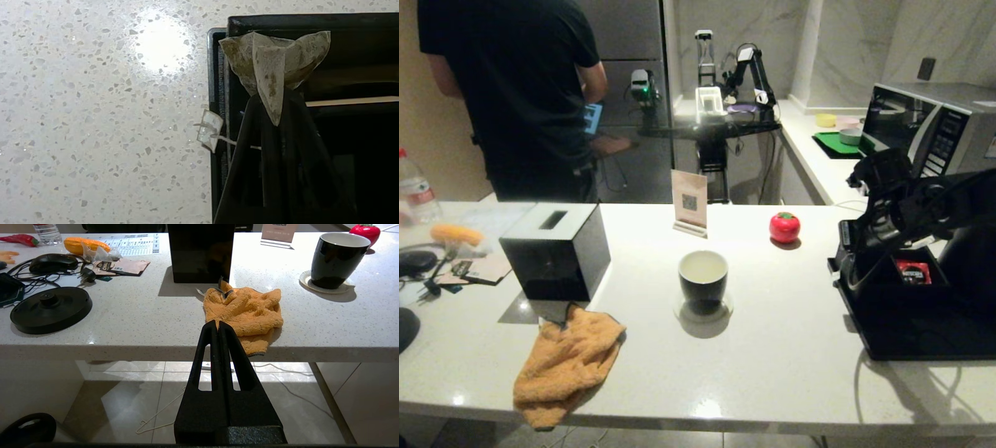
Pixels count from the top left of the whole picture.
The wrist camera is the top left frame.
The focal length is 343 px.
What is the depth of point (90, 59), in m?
0.22
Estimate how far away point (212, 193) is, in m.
0.20
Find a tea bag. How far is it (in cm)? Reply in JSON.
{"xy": [276, 62], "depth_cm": 11.7}
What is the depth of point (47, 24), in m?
0.22
